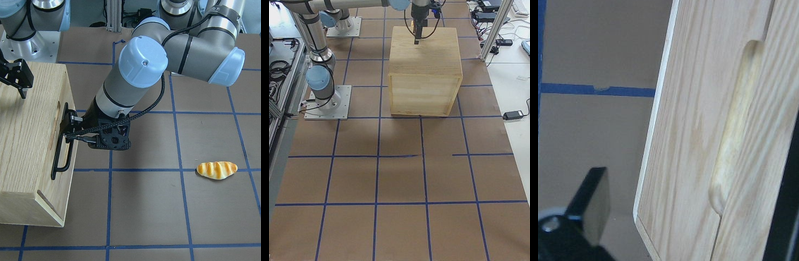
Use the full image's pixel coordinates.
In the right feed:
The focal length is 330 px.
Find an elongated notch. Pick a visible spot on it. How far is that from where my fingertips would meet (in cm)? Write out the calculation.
Where the fingertips would meet: pixel (707, 176), depth ≈ 15.9 cm
Elongated notch: pixel (734, 139), depth ≈ 22.6 cm
Ahead = object depth - fingertip depth = 22.6 - 15.9 = 6.7 cm
Right of the fingertips ≈ 2.3 cm
Down from the fingertips ≈ -0.9 cm
Distance = sqrt(ahead^2 + right^2 + down^2) = sqrt(6.7^2 + 2.3^2 + (-0.9)^2) = 7.1 cm
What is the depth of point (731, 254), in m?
0.212
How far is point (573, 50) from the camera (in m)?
0.317
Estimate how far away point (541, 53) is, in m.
0.306
